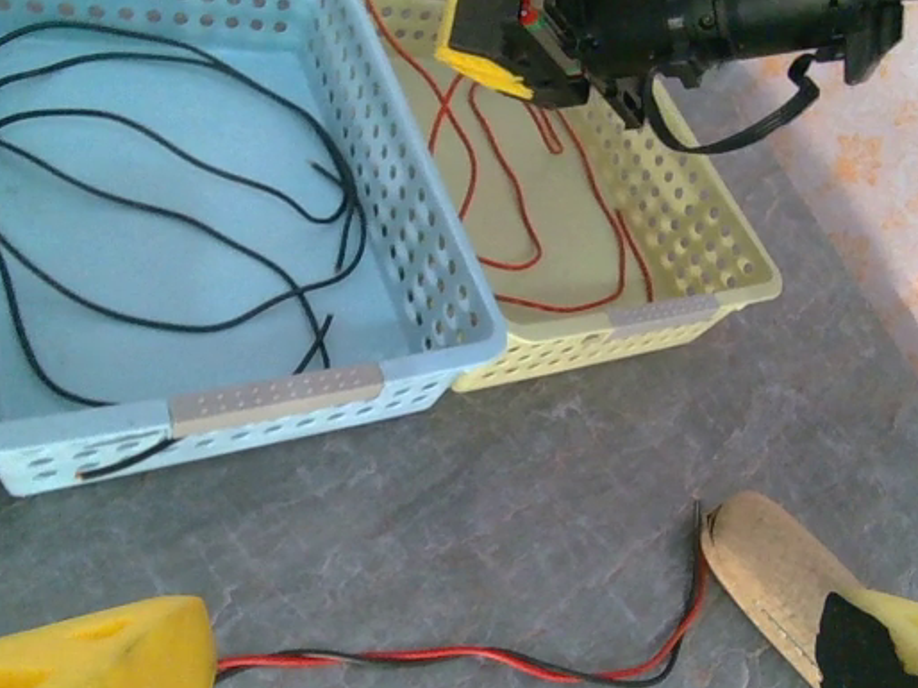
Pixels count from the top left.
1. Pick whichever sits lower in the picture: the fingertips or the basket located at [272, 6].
The fingertips
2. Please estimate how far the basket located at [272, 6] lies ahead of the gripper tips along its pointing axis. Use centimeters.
About 41.3cm
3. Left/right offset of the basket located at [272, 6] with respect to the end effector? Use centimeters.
Left by 14.8cm
